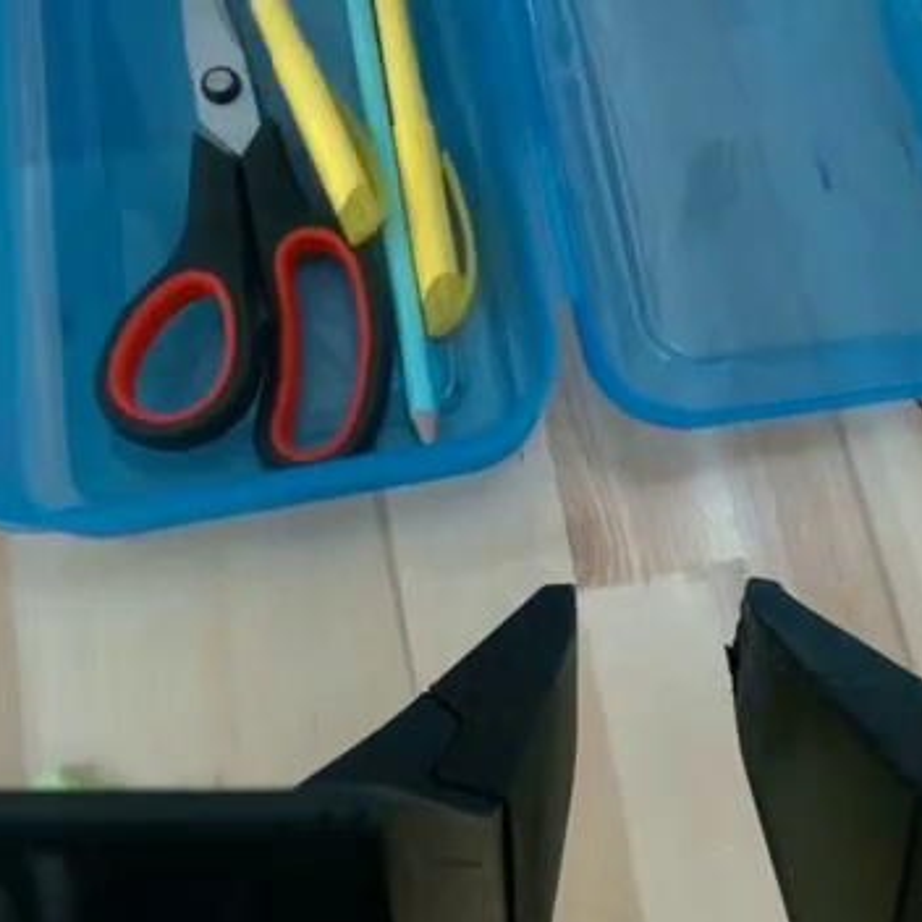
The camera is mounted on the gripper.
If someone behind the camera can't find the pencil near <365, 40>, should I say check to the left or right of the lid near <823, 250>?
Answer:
left
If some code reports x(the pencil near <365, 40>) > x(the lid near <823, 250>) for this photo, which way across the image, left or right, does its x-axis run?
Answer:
left
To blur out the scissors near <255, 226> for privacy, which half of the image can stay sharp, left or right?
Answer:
right
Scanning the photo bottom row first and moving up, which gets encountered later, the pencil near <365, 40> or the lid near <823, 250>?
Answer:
the pencil
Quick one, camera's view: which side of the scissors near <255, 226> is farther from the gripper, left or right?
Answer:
left
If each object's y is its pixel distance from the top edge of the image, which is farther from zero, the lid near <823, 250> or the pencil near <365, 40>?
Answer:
the lid
